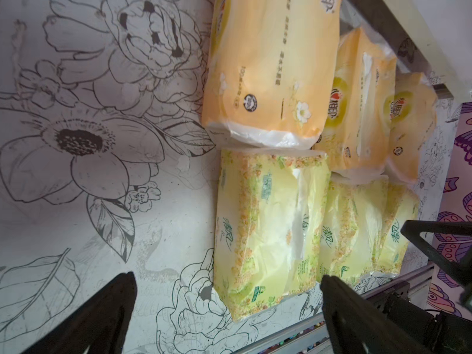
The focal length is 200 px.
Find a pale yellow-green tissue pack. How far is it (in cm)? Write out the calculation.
Location: (272, 183)
Opposite edges: (265, 309), (276, 150)
Apparent span = sqrt((276 - 265)**2 + (309 - 150)**2) = 159 px
Physical span ~ 12.2 cm
Depth = focal length * physical span / apparent span = 200 * 12.2 / 159 = 15.3 cm
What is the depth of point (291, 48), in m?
0.142
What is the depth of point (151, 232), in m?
0.151
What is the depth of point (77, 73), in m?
0.117
